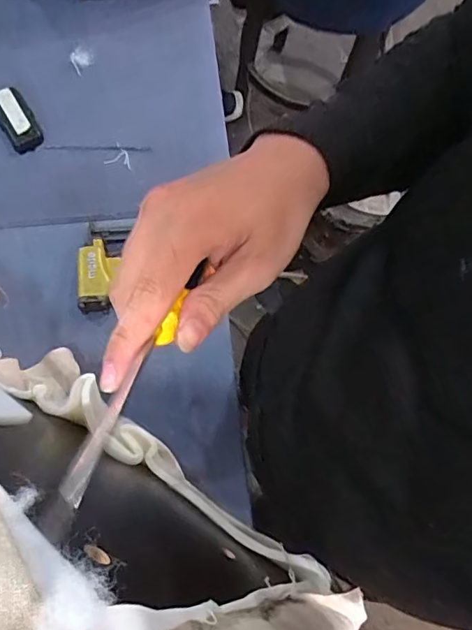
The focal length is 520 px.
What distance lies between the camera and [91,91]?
87.3 centimetres

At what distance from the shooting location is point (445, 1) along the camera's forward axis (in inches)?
73.08

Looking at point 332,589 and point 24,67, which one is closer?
point 332,589

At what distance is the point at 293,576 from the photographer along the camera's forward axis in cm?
53.7

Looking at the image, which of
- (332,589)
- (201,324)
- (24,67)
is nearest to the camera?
(201,324)

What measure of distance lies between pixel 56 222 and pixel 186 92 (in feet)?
1.089

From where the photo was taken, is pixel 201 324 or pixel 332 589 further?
pixel 332 589

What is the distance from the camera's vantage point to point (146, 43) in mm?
895

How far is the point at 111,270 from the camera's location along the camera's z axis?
0.724 m

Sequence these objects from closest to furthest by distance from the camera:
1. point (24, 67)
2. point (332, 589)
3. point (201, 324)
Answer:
point (201, 324)
point (332, 589)
point (24, 67)

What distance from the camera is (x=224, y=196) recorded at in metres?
0.277

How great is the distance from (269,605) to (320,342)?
8.90 inches

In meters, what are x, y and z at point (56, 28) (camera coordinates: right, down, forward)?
(-0.289, -0.435, 0.823)

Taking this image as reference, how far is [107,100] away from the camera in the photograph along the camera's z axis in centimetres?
88.6

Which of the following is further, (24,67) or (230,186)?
(24,67)

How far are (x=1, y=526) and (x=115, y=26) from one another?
0.850 meters

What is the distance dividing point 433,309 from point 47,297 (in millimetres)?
579

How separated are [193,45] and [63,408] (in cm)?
66.1

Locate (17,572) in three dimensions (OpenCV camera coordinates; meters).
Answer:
(-0.099, 0.116, 0.206)

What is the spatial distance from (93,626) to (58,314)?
0.624 meters

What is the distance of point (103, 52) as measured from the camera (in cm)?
86.3

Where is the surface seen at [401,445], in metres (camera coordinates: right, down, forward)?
(0.102, 0.088, 0.342)

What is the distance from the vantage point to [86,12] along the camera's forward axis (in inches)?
33.68
